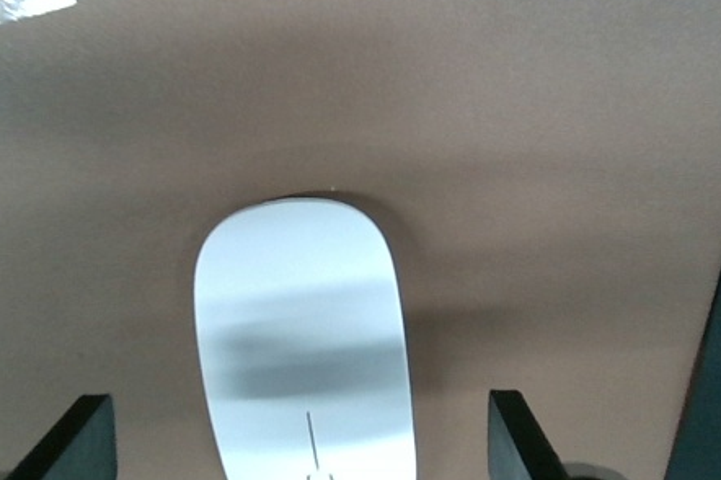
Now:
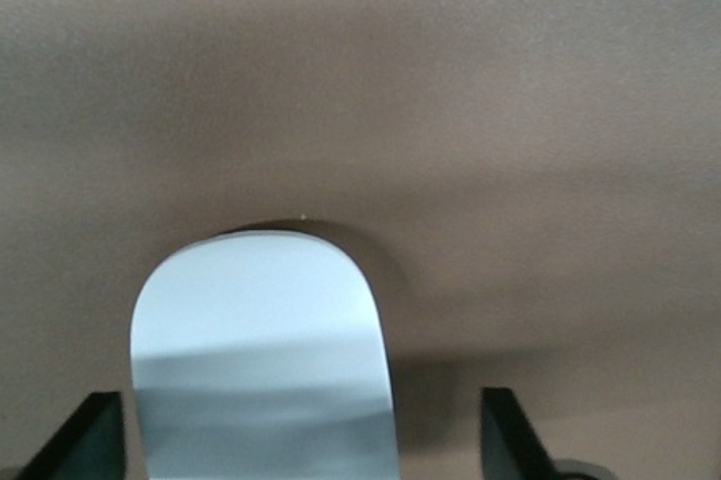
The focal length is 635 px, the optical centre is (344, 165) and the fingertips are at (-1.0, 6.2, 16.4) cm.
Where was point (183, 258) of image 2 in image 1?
[235, 221]
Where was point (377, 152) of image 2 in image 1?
[393, 136]
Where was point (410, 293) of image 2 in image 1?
[420, 251]
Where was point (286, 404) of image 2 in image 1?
[317, 340]
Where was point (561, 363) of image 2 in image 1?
[545, 313]
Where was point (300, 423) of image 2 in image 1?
[330, 356]
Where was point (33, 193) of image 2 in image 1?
[114, 168]
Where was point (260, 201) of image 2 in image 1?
[297, 175]
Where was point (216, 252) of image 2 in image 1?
[262, 215]
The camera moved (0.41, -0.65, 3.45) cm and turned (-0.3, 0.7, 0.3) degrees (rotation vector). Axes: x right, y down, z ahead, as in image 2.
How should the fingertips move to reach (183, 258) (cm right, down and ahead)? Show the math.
Same point in image 1: (235, 221)
Lens distortion: small
With the camera's turn undone = (235, 221) rotated by (0.3, -0.7, -0.3) degrees = (227, 218)
Shift in x = 227 − 183 = 44 px
Pixels from centre = 227 − 344 = -117 px
Depth = (focal length × move right − pixels from centre × move ahead) ÷ shift = (635 × 0.41 − (-117) × 3.45) ÷ 44 = (260.35 − (-403.65)) ÷ 44 = 664 ÷ 44 = 15.1 cm
Right of the camera = (x − centre x) × depth ÷ focal length = (183 − 344) × 15.1 ÷ 635 = -3.8 cm
Down from the camera = (y − centre y) × depth ÷ focal length = (258 − 165) × 15.1 ÷ 635 = 2.2 cm
Offset = (right, down, depth) − fingertips = (-3.8, 2.2, 15.1) − (-1.0, 6.2, 16.4) = (-2.8, -4.0, -1.3) cm
If I closed now, would that point be between the fingertips? no
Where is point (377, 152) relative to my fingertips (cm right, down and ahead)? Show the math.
Same point in image 1: (393, 136)
Lens distortion: small
With the camera's turn undone = (393, 136) rotated by (0.3, -0.7, -0.3) degrees = (385, 132)
Shift in y = 132 − 152 = -20 px
Pixels from centre = 132 − 165 = -33 px
Depth = (focal length × move down − pixels from centre × move ahead) ÷ shift = (635 × (-0.65) − (-33) × 3.45) ÷ (-20) = (-412.75 − (-113.85)) ÷ (-20) = -298.9 ÷ (-20) = 14.9 cm
Right of the camera = (x − centre x) × depth ÷ focal length = (377 − 344) × 14.9 ÷ 635 = 0.8 cm
Down from the camera = (y − centre y) × depth ÷ focal length = (152 − 165) × 14.9 ÷ 635 = -0.3 cm
Offset = (right, down, depth) − fingertips = (0.8, -0.3, 14.9) − (-1.0, 6.2, 16.4) = (1.8, -6.5, -1.5) cm
If I closed now, would that point be between the fingertips? no
